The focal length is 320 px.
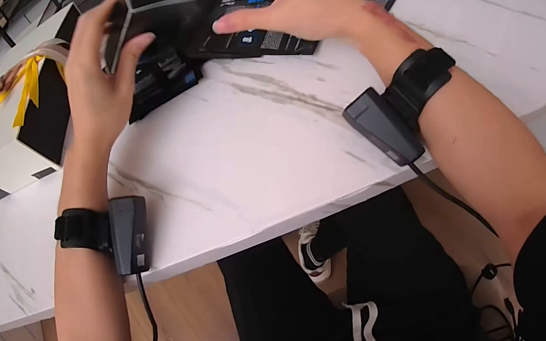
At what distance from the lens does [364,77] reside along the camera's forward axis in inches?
12.37

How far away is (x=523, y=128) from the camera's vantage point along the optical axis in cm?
19.9

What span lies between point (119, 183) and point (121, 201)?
0.266ft

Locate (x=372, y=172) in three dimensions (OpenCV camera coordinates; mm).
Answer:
(86, 2, 270)

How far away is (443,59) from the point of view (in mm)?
222

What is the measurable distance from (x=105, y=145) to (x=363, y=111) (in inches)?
9.41

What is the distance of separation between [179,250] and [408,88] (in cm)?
24.5

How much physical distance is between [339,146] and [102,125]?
0.737 feet

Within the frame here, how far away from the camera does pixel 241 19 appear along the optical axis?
264 mm

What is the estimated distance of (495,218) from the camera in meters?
0.221

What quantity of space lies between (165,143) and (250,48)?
150mm

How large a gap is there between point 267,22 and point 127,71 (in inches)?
5.45

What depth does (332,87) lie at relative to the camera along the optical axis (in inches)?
12.58

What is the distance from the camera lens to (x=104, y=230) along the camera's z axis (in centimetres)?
26.3

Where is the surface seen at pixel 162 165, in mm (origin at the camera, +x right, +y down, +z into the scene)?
(-119, -5, 330)

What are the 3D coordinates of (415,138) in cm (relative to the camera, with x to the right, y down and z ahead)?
(11.3, -2.6, 23.8)

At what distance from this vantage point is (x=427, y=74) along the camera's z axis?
0.216m

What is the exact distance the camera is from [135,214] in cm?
26.7
